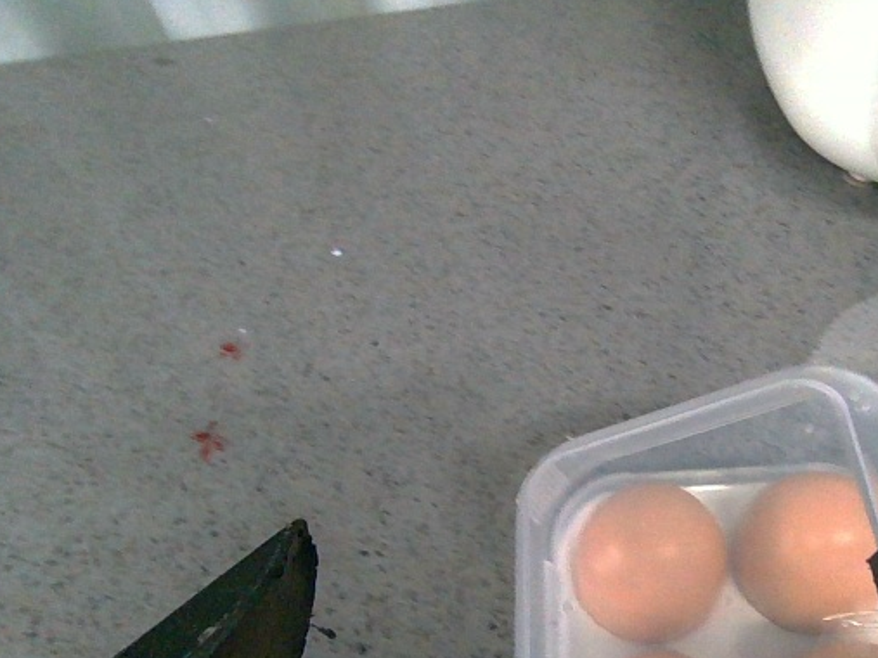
<question>how wide the egg at <648, 565> is (metres)? Number only.</question>
<answer>0.037</answer>
<question>what depth is the egg at <648, 565> at
Measure in metres. Number only.</question>
<answer>0.172</answer>
